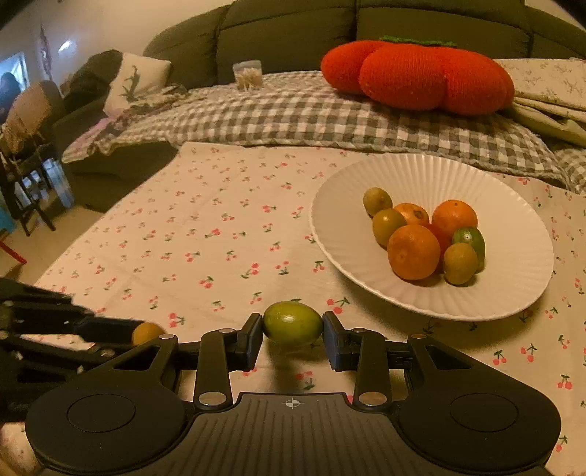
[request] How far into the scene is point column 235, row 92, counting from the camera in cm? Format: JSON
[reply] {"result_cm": 59.7}
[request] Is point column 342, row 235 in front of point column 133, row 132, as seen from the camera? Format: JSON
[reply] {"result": true}
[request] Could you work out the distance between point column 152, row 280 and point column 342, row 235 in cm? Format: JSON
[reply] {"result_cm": 18.3}
